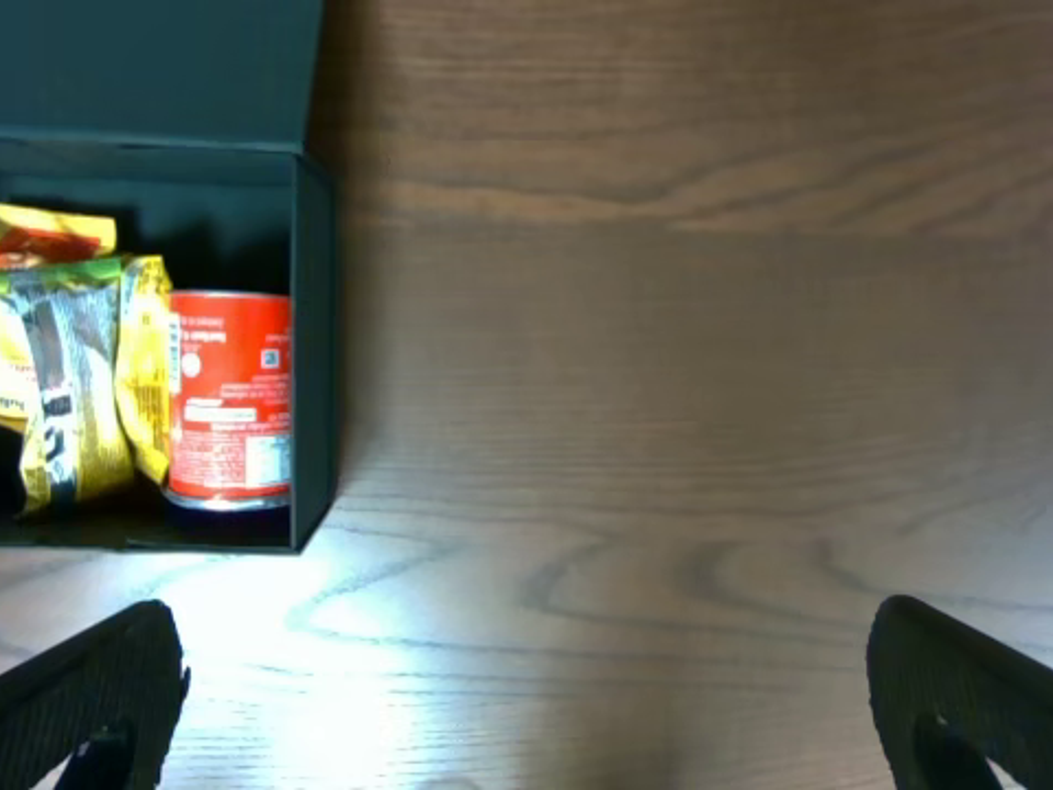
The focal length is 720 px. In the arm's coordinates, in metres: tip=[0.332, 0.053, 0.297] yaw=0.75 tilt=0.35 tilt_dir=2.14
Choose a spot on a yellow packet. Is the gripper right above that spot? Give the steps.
Yellow packet: pixel (141, 354)
Going straight down, the gripper lands at: (479, 406)
Offset right in the image ≈ -0.167 m
Offset up in the image ≈ 0.031 m
Image right, in the arm's axes = (cos(yaw), sin(yaw)) = (cos(0.75), sin(0.75)) = (0.732, 0.682)
Image up, in the arm's axes = (-sin(yaw), cos(yaw)) = (-0.682, 0.732)
Move = offset right × image right + offset up × image up = -0.167 × (0.732, 0.682) + 0.031 × (-0.682, 0.732) = (-0.143, -0.091) m
Goal = tip + move = (0.332, 0.053) + (-0.143, -0.091) = (0.189, -0.038) m
Length of the move = √((-0.143)² + (-0.091)²) = 0.169 m
Lined up (within 0.02 m)? 0.169 ≥ 0.02, so no
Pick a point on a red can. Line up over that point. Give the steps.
Red can: pixel (229, 332)
Going straight down, the gripper lands at: (479, 406)
Offset right in the image ≈ -0.117 m
Offset up in the image ≈ 0.042 m
Image right, in the arm's axes = (cos(yaw), sin(yaw)) = (cos(0.75), sin(0.75)) = (0.732, 0.682)
Image up, in the arm's axes = (-sin(yaw), cos(yaw)) = (-0.682, 0.732)
Move = offset right × image right + offset up × image up = -0.117 × (0.732, 0.682) + 0.042 × (-0.682, 0.732) = (-0.114, -0.049) m
Goal = tip + move = (0.332, 0.053) + (-0.114, -0.049) = (0.218, 0.004) m
Length of the move = √((-0.114)² + (-0.049)²) = 0.124 m
Already lined up (within 0.02 m)? 0.124 ≥ 0.02, so no
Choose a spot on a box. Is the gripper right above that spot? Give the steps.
Box: pixel (117, 108)
Going straight down, the gripper lands at: (479, 406)
Offset right in the image ≈ -0.154 m
Offset up in the image ≈ 0.135 m
Image right, in the arm's axes = (cos(yaw), sin(yaw)) = (cos(0.75), sin(0.75)) = (0.732, 0.682)
Image up, in the arm's axes = (-sin(yaw), cos(yaw)) = (-0.682, 0.732)
Move = offset right × image right + offset up × image up = -0.154 × (0.732, 0.682) + 0.135 × (-0.682, 0.732) = (-0.205, -0.006) m
Goal = tip + move = (0.332, 0.053) + (-0.205, -0.006) = (0.127, 0.047) m
Length of the move = √((-0.205)² + (-0.006)²) = 0.205 m
Lined up (within 0.02 m)? 0.205 ≥ 0.02, so no
